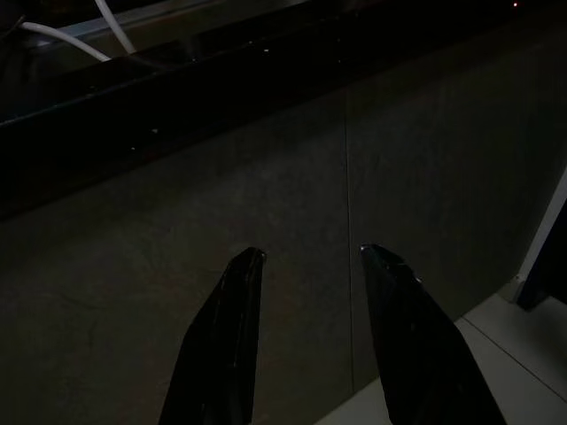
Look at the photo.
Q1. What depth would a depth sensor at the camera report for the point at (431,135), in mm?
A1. approximately 423 millimeters

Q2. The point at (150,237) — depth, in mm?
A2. approximately 295 millimeters

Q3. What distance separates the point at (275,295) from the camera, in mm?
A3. approximately 425 millimeters

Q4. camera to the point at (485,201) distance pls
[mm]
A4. approximately 586 millimeters

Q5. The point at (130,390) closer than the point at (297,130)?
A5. nope

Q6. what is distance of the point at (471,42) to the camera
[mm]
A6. approximately 374 millimeters

